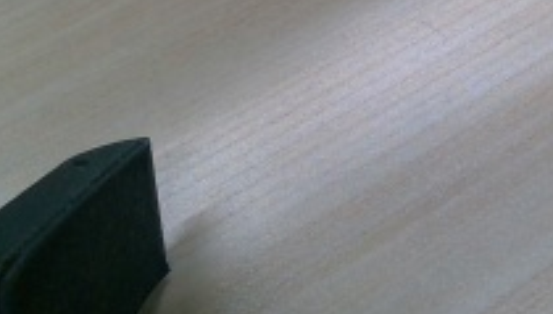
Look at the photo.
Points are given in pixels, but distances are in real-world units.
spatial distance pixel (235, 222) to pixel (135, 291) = 26 mm.
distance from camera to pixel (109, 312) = 80 mm.
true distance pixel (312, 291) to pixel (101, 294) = 36 mm.
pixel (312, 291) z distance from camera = 100 mm.
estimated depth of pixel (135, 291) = 87 mm.
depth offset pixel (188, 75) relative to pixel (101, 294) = 44 mm.
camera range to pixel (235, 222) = 108 mm.
